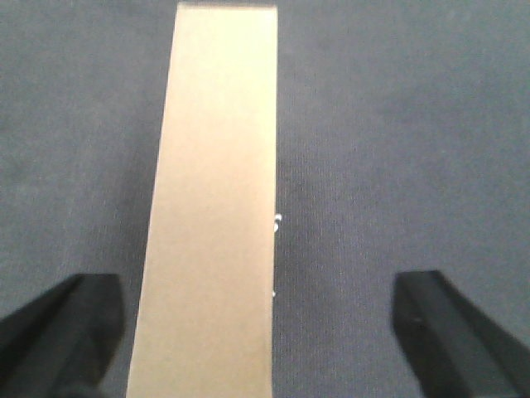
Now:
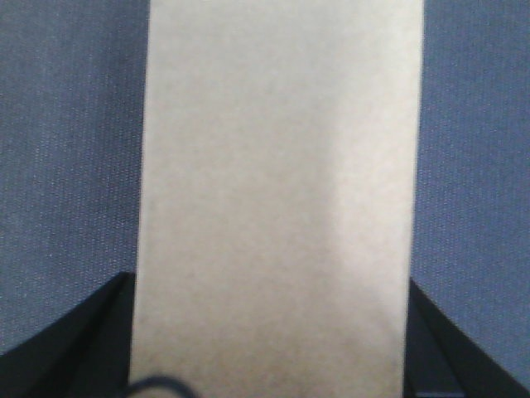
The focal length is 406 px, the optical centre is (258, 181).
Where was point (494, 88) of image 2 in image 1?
[383, 214]
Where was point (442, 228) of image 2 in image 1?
[358, 314]
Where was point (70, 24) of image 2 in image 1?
[98, 179]
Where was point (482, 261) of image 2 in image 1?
[391, 339]
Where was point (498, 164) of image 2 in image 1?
[392, 266]
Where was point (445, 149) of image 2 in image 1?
[354, 256]
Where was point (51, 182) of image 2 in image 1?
hidden
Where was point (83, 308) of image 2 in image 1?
on the gripper
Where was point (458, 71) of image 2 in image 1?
[357, 204]
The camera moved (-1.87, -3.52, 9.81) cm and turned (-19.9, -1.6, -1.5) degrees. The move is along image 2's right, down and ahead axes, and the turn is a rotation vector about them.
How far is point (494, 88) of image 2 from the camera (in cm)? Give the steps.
Match in image 1: (383, 214)
Lens distortion: small
Without the rotation = (383, 214) rotated by (19.9, 1.6, 1.5) degrees = (401, 74)
Parallax in x = 401 − 494 = -93 px
Pixels from centre = 401 − 258 = 143 px
Depth = (focal length × move right − pixels from centre × move ahead) ÷ parallax = (406 × (-1.87) − 143 × 9.81) ÷ (-93) = (-759.22 − 1402.83) ÷ (-93) = -2162.05 ÷ (-93) = 23.2 cm
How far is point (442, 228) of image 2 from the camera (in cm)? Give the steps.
Match in image 1: (358, 314)
Lens distortion: small
Without the rotation = (358, 314) rotated by (19.9, 1.6, 1.5) degrees = (363, 171)
Parallax in x = 363 − 442 = -79 px
Pixels from centre = 363 − 258 = 105 px
Depth = (focal length × move right − pixels from centre × move ahead) ÷ parallax = (406 × (-1.87) − 105 × 9.81) ÷ (-79) = (-759.22 − 1030.05) ÷ (-79) = -1789.27 ÷ (-79) = 22.6 cm
